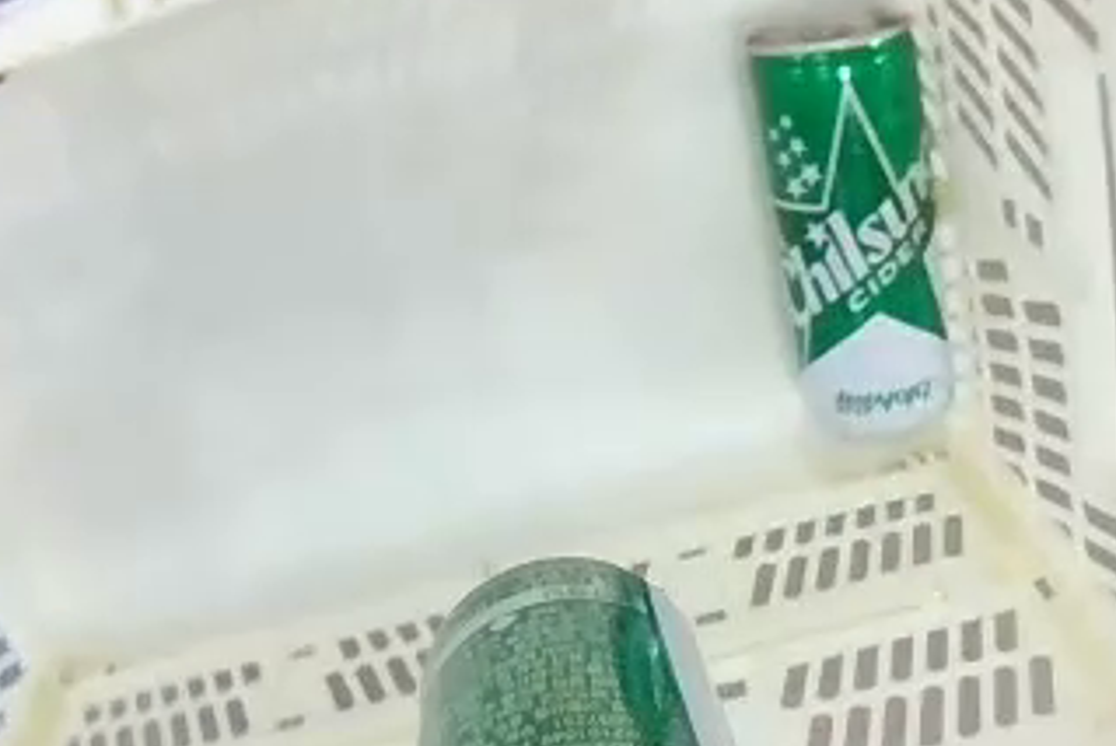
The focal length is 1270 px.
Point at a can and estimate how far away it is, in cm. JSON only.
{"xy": [834, 82], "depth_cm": 34.4}
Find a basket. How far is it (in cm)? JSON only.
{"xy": [5, 467], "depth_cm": 44.6}
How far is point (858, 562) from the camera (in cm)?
41.6
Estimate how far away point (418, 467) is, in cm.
45.6
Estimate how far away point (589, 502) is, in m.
0.467
